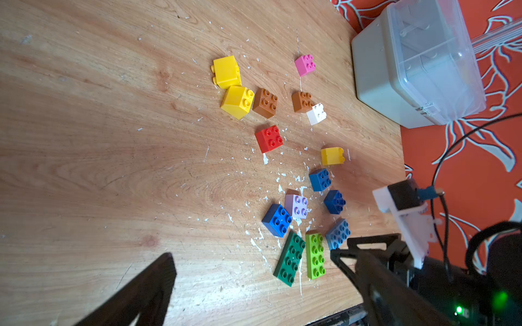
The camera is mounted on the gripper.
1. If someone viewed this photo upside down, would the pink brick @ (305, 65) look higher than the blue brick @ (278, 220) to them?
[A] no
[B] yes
[A] no
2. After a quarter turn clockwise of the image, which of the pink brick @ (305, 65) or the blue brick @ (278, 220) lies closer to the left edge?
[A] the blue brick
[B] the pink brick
[A] the blue brick
